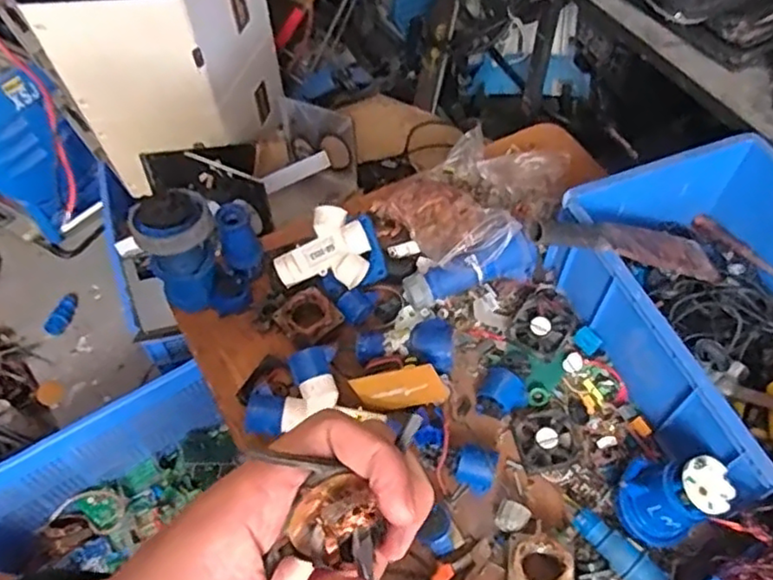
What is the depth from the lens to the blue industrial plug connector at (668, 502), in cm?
81.1
